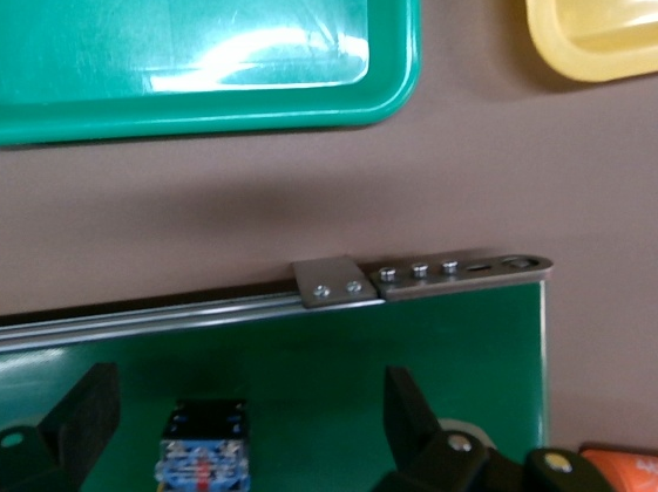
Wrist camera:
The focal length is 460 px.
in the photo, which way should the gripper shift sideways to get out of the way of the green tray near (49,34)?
right
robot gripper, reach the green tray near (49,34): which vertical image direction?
up
